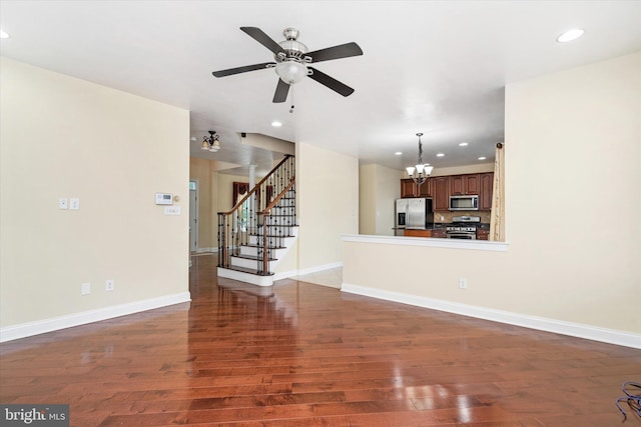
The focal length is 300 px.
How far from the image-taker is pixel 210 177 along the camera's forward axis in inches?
356

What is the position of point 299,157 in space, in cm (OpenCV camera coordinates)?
(-40, -110, 579)

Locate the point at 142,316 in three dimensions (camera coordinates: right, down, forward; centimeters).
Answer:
(-207, 120, 343)

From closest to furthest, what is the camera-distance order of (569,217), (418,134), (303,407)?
1. (303,407)
2. (569,217)
3. (418,134)

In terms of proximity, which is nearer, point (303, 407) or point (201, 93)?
point (303, 407)

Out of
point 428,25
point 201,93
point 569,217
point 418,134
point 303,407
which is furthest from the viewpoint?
point 418,134

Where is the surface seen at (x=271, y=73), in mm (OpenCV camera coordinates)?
(-488, -1410, 2969)

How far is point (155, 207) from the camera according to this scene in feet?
12.4

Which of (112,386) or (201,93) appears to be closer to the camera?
(112,386)

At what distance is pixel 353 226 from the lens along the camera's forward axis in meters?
7.29

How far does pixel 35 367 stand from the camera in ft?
7.39

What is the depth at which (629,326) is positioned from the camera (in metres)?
2.66

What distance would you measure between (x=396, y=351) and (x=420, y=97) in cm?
288

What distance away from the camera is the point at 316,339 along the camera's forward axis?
2795 millimetres

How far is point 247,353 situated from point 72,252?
2.24 metres

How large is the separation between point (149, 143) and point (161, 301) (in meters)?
2.02

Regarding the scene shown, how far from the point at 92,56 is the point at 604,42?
14.6ft

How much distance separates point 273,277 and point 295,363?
9.91ft

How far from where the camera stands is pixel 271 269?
537 centimetres

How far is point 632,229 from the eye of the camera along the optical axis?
8.73 ft

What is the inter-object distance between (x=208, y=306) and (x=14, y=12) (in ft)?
10.6

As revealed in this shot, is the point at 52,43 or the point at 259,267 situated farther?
the point at 259,267

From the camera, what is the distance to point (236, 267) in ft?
18.8
